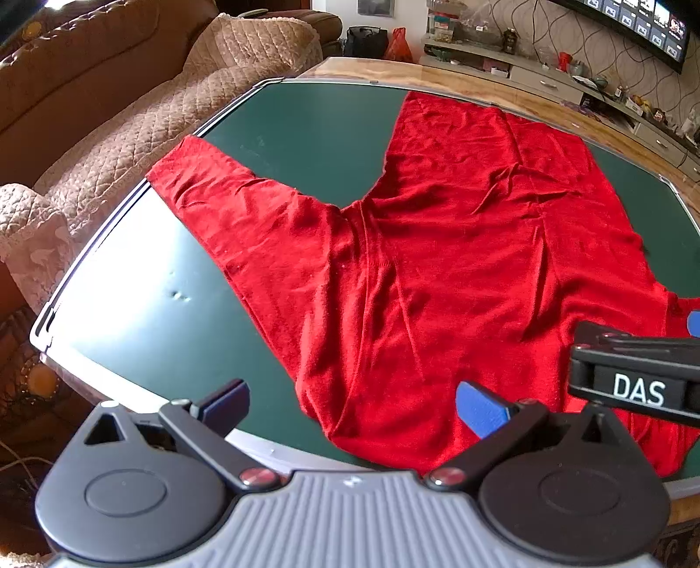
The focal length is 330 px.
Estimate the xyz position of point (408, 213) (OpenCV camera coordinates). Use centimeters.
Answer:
(4.6, -7.8, 27.1)

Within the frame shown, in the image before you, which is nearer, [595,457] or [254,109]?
[595,457]

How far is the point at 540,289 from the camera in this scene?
0.22 m

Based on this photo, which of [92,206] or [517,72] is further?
[517,72]

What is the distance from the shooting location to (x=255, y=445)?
16.7 centimetres

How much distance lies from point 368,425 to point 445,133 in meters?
0.37

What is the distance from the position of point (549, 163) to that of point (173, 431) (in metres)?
0.47

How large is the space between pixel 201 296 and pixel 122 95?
4.026 ft

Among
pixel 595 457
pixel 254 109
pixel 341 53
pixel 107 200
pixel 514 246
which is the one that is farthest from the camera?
pixel 341 53

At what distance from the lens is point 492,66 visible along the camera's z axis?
1.41m

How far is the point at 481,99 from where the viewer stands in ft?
1.66

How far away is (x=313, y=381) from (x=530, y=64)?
6.909ft

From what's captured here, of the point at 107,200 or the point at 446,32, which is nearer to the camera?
the point at 107,200

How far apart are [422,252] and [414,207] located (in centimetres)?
5.3

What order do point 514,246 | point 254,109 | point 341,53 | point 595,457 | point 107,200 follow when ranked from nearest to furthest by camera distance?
point 595,457, point 514,246, point 254,109, point 107,200, point 341,53

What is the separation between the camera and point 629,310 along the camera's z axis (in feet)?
0.72

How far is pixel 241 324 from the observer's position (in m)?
0.21

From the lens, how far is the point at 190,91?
781 millimetres

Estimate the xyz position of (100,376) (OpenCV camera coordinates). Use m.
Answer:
(-0.187, 0.053, 0.183)

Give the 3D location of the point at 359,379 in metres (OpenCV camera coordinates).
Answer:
(0.003, 0.043, 0.186)

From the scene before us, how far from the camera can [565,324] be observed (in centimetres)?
20.9

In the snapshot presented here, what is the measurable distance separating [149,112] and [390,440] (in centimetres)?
106.0

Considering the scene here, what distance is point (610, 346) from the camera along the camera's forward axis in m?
0.09
